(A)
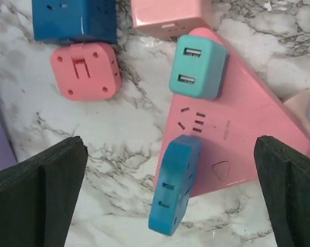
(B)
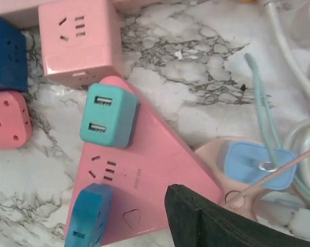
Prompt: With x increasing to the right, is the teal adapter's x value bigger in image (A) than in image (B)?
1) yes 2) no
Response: 1) yes

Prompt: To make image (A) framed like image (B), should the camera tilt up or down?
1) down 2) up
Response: 2) up

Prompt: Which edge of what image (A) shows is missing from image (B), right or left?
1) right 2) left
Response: 2) left

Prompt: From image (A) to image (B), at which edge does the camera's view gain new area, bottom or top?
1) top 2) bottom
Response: 1) top

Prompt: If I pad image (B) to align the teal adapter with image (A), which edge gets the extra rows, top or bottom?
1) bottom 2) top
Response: 1) bottom

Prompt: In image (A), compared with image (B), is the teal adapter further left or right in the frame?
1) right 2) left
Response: 1) right

